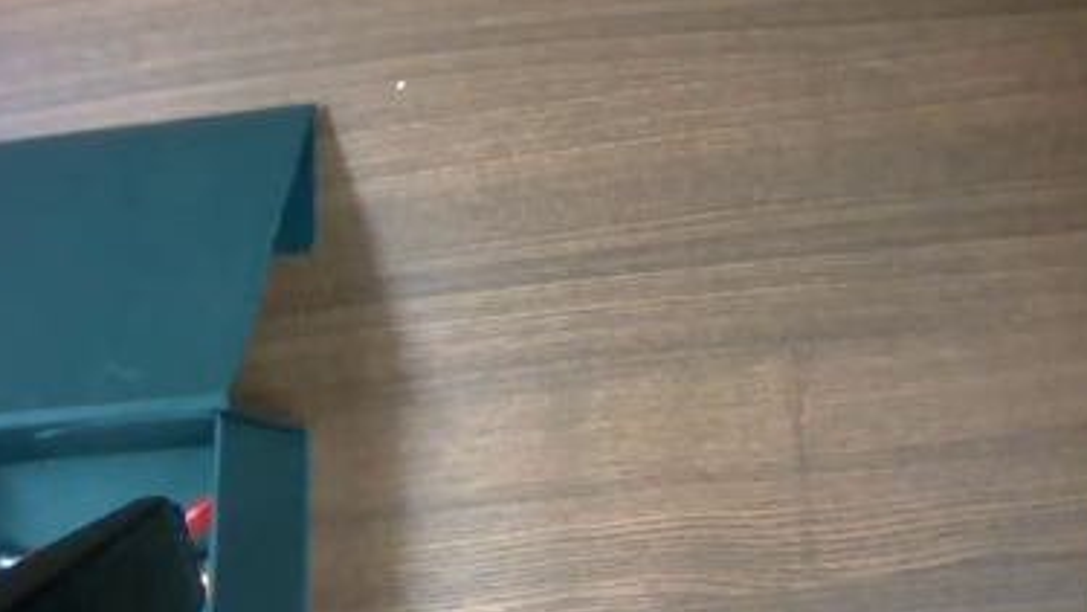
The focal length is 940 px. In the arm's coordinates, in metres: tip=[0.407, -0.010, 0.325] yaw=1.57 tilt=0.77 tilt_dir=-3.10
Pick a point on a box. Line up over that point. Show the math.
Box: pixel (1, 398)
Spot straight below the gripper: (681, 541)
Gap right in the image ≈ -0.271 m
Gap up in the image ≈ 0.051 m
Image right, in the arm's axes = (cos(yaw), sin(yaw)) = (cos(1.57), sin(1.57)) = (0.001, 1.000)
Image up, in the arm's axes = (-sin(yaw), cos(yaw)) = (-1.000, 0.001)
Move = gap right * image right + gap up * image up = -0.271 * (0.001, 1.000) + 0.051 * (-1.000, 0.001) = (-0.051, -0.271) m
Goal = tip + move = (0.407, -0.010) + (-0.051, -0.271) = (0.356, -0.281) m
Distance to move = sqrt((-0.051)^2 + (-0.271)^2) = 0.276 m
Lined up before moving (within 0.02 m)? 0.276 >= 0.02, so no
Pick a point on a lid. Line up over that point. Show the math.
Lid: pixel (44, 308)
Spot straight below the gripper: (681, 541)
Gap right in the image ≈ -0.275 m
Gap up in the image ≈ 0.092 m
Image right, in the arm's axes = (cos(yaw), sin(yaw)) = (cos(1.57), sin(1.57)) = (0.001, 1.000)
Image up, in the arm's axes = (-sin(yaw), cos(yaw)) = (-1.000, 0.001)
Move = gap right * image right + gap up * image up = -0.275 * (0.001, 1.000) + 0.092 * (-1.000, 0.001) = (-0.092, -0.275) m
Goal = tip + move = (0.407, -0.010) + (-0.092, -0.275) = (0.315, -0.285) m
Distance to move = sqrt((-0.092)^2 + (-0.275)^2) = 0.290 m
Lined up before moving (within 0.02 m)? 0.290 >= 0.02, so no
